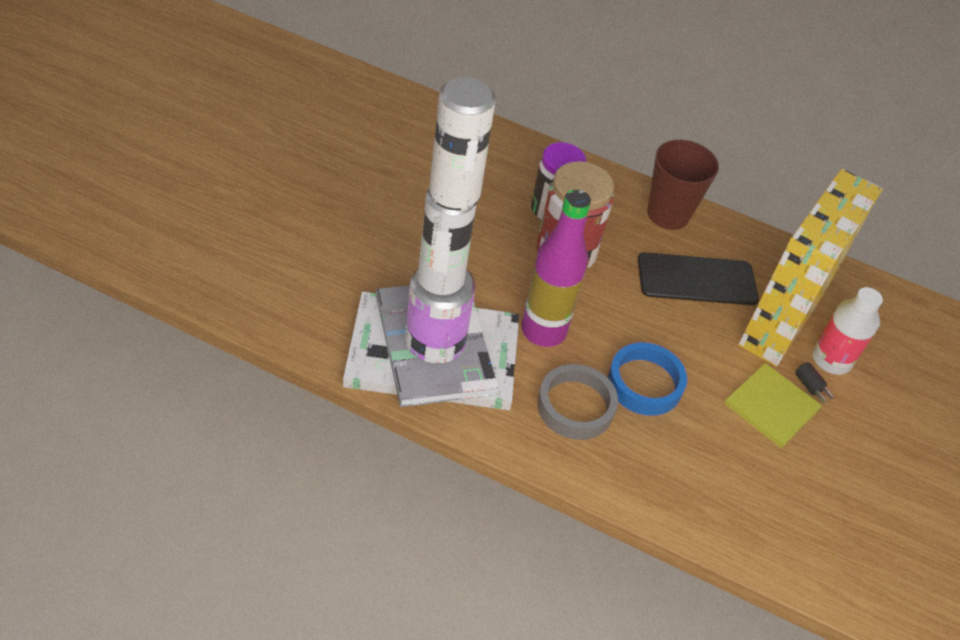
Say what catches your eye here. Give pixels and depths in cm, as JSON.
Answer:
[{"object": "can", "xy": [444, 248], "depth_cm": 110.6}]

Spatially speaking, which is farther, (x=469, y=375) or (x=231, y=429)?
(x=231, y=429)

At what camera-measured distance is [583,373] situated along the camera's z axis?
4.188 feet

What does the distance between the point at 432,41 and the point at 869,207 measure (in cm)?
178.7

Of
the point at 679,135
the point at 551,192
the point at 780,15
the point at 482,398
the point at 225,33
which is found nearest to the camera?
the point at 482,398

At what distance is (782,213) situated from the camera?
8.344 ft

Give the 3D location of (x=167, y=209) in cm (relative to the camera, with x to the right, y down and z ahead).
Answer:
(-41.8, -14.8, 139.7)

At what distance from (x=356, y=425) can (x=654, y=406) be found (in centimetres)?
88.6

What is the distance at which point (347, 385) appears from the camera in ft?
4.080

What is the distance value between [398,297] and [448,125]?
14.41 inches

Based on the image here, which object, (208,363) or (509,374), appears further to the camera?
(208,363)

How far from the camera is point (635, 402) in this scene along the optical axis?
125.8 cm

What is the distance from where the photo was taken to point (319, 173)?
1.474 metres

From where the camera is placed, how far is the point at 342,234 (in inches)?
55.30

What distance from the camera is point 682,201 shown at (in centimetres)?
143.0

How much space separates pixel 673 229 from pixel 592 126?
48.92 inches

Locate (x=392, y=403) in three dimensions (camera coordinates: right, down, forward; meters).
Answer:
(-0.104, 0.099, 1.240)

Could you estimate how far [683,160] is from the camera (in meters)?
1.472
